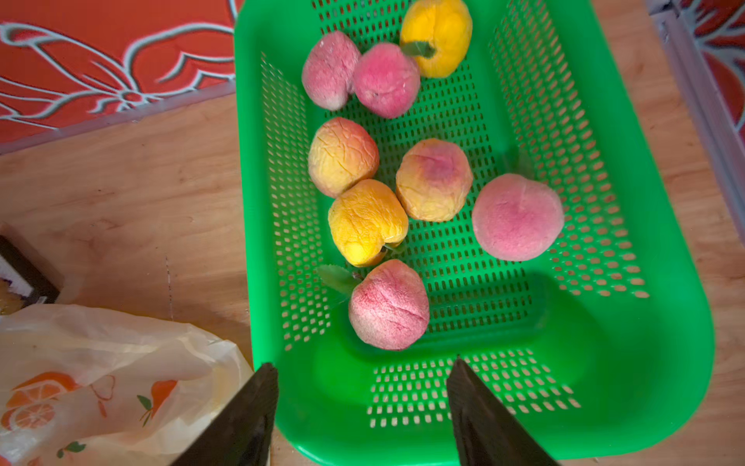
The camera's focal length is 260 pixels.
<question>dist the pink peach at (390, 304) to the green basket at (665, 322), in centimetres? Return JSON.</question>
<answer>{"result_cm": 15.9}</answer>
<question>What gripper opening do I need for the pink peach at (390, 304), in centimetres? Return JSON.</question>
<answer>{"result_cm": 6.4}</answer>
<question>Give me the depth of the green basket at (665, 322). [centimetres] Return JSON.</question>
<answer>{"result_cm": 14.8}</answer>
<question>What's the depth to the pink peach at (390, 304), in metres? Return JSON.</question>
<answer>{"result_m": 0.195}</answer>
